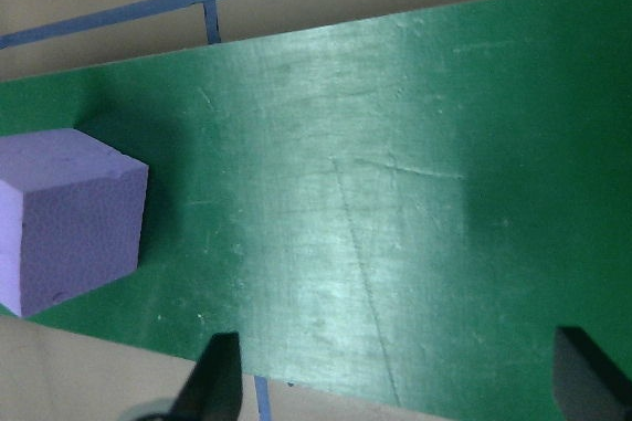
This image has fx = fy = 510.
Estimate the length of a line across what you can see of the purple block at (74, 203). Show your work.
True size ≈ 8.3 cm
Opposite edges: (74, 130), (74, 296)
Apparent size = 296 - 130 = 166 px
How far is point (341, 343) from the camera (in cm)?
20.7
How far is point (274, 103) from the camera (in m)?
0.204
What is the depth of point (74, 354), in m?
0.435
